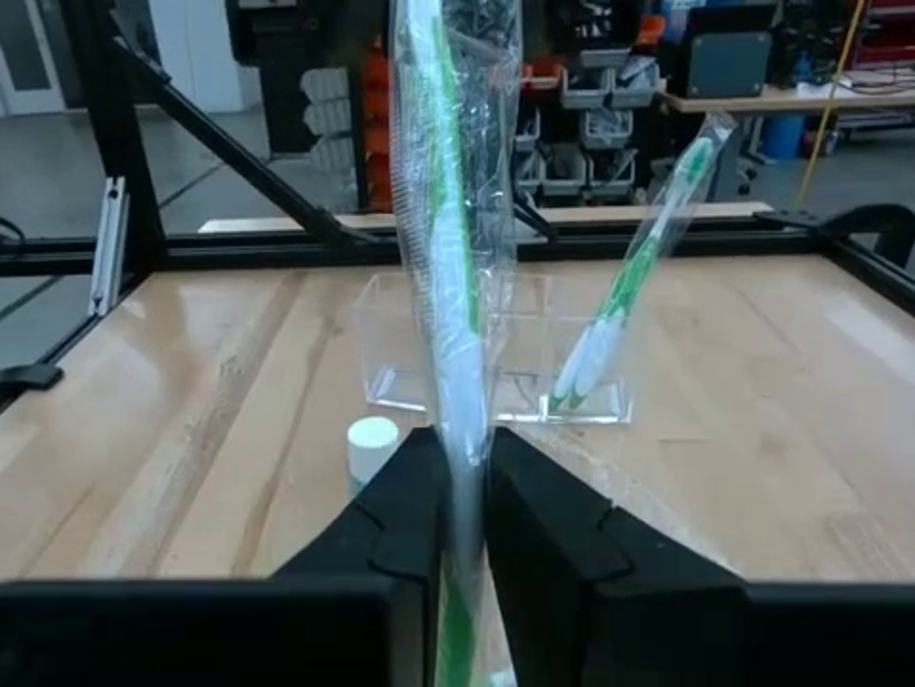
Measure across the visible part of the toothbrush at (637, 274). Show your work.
True size: about 17.9 cm
Edge pixels: (565, 402), (713, 142)
Size in pixels = sqrt((713 - 565)^2 + (402 - 142)^2) = 299 px
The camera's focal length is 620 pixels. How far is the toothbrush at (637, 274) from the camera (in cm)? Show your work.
Depth = focal length * true size / size in pixels = 620 * 17.9 / 299 = 37.1 cm
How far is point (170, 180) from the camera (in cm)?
355.8
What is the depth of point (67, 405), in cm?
45.4
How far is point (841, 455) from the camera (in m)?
0.362
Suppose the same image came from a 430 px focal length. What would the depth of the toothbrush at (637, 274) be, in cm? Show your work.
Depth = focal length * true size / size in pixels = 430 * 17.9 / 299 = 25.7 cm
